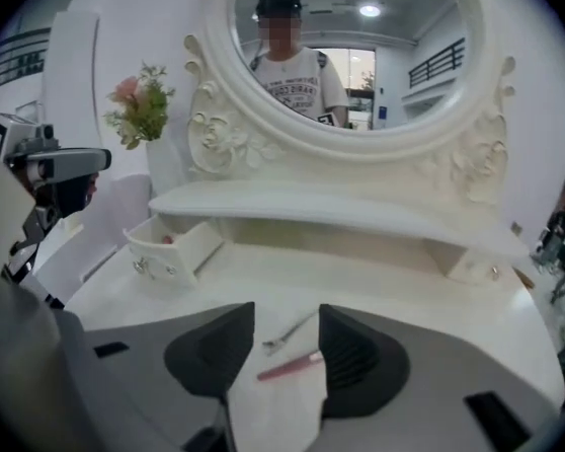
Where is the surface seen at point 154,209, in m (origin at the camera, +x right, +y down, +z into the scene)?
(-0.241, -0.033, 0.239)

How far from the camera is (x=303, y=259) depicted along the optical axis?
23.8 cm

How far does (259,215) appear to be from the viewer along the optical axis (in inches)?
7.60

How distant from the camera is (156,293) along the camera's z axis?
0.183 m

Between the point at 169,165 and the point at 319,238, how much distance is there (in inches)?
14.86

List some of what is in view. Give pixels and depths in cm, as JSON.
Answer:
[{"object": "pink pencil", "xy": [289, 366], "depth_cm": 11.4}]

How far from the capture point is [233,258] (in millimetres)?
244

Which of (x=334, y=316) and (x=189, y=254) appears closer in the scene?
(x=334, y=316)

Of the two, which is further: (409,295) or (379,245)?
(379,245)

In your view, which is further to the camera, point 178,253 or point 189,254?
point 189,254

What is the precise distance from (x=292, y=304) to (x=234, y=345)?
0.113 metres

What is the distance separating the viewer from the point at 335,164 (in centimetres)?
23.5

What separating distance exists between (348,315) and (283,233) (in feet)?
0.755

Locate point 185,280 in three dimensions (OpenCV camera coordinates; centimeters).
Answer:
(-13.4, 7.4, 18.5)

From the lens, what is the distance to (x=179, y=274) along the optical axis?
178mm

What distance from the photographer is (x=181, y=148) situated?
32.7cm

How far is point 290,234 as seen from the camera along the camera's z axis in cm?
29.5

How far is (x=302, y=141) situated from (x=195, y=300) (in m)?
0.281
